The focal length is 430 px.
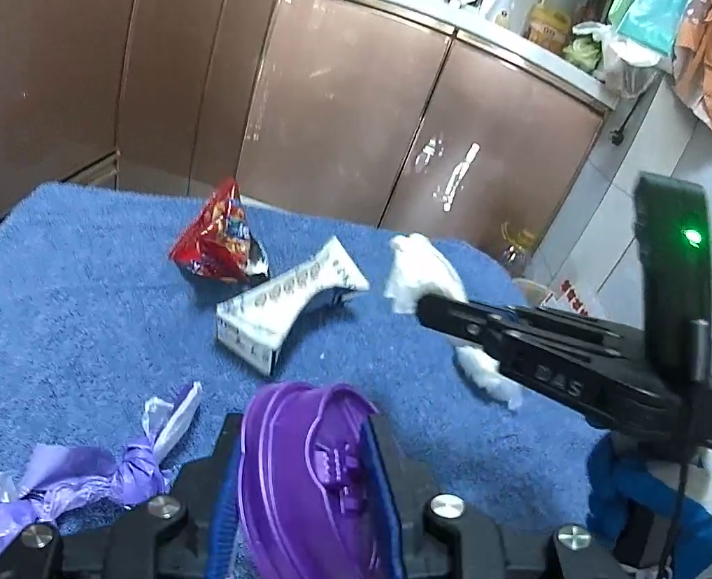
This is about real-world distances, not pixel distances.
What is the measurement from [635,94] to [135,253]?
1.06 meters

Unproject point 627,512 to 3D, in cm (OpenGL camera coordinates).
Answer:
(14.3, -10.9, -16.6)

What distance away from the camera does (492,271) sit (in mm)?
539

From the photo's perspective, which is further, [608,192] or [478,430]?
[608,192]

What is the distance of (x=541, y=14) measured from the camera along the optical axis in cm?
121.2

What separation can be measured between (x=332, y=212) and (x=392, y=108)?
1.171 feet

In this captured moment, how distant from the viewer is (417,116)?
3.445ft

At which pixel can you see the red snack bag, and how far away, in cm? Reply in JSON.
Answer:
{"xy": [218, 247], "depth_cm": 31.7}

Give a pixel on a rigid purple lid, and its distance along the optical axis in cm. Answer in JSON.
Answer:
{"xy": [312, 512], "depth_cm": 9.9}

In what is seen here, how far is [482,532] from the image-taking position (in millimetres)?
69

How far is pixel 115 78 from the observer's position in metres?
0.49

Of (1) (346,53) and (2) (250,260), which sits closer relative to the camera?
(2) (250,260)

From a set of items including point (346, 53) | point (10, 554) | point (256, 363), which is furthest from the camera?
point (346, 53)

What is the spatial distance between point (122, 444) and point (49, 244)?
0.705ft

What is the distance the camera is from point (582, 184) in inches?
39.90

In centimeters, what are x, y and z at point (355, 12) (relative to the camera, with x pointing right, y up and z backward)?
(1.9, 69.5, -91.9)

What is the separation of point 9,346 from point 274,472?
247 millimetres

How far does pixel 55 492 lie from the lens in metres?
0.14

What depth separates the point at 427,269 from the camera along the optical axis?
248mm

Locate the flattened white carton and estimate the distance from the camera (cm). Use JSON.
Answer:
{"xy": [285, 302], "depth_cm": 30.0}
